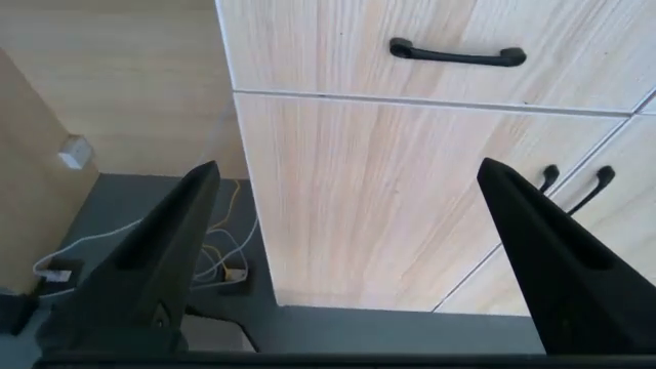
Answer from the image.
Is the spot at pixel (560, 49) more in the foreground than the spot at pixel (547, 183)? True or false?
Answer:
true
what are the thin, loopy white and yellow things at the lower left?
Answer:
They're cables lying on the floor.
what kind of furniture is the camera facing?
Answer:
wooden cabinets with a drawer
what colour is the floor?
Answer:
The floor is dark grey.
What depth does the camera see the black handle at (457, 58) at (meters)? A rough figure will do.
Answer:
0.32 m
